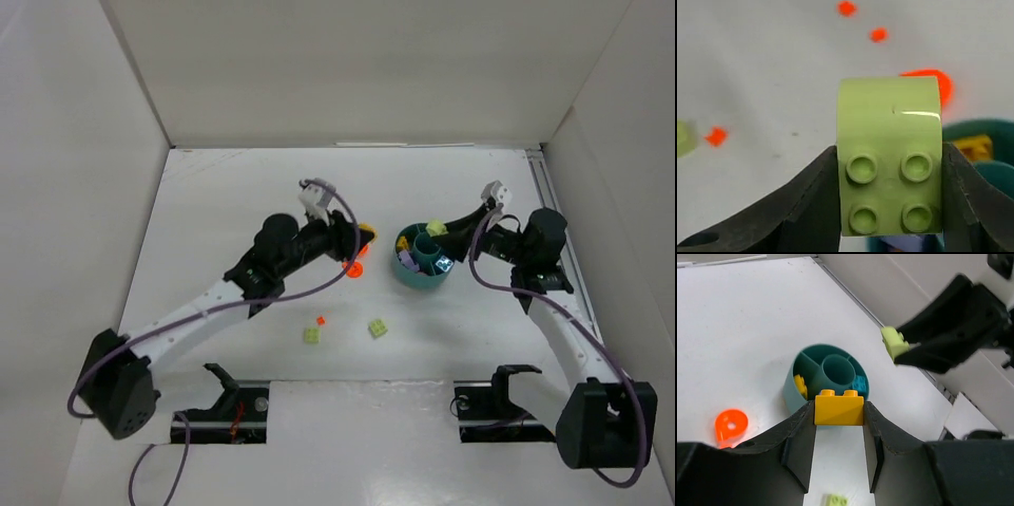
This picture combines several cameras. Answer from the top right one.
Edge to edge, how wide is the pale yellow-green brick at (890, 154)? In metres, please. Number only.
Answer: 0.031
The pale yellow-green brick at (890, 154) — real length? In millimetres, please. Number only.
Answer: 49
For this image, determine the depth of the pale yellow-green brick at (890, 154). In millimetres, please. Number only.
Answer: 131
